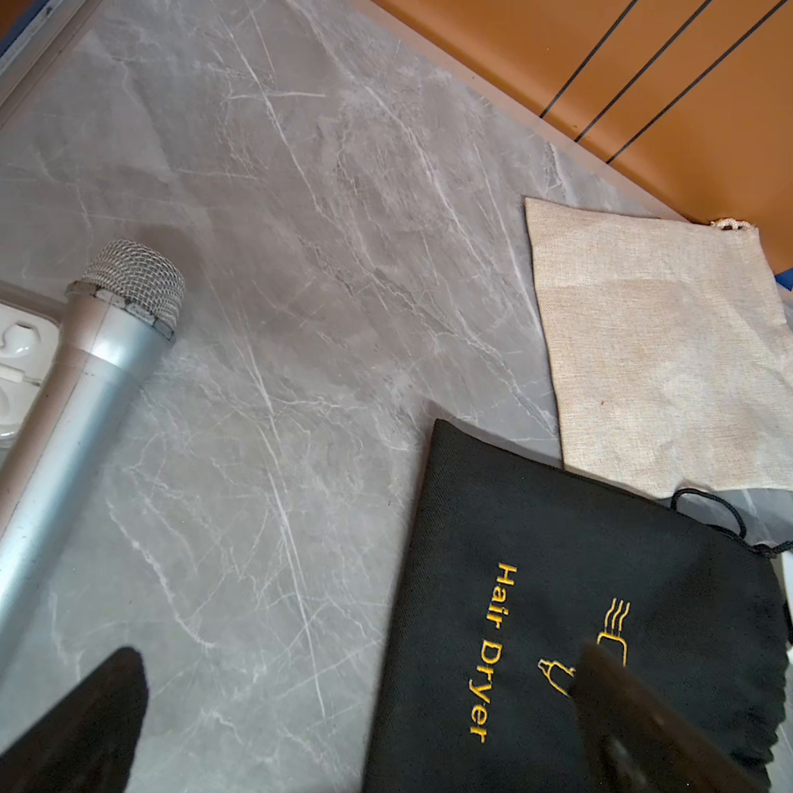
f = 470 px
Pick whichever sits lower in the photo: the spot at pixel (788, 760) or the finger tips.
the spot at pixel (788, 760)
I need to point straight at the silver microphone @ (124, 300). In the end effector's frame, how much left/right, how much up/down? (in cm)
left: 10cm / up: 4cm
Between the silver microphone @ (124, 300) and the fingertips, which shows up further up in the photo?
the silver microphone @ (124, 300)
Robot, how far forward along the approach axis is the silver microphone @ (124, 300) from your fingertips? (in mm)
139mm
